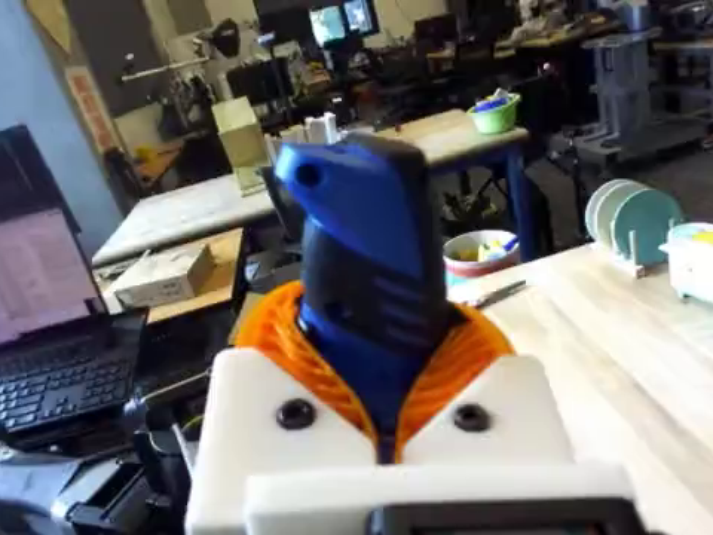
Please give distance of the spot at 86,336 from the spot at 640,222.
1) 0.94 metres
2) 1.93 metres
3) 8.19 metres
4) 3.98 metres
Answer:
1
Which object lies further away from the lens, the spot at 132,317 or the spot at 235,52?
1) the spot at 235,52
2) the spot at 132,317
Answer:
1
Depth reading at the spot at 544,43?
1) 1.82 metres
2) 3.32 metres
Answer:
2
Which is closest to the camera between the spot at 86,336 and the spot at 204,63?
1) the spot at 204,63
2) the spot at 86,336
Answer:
2
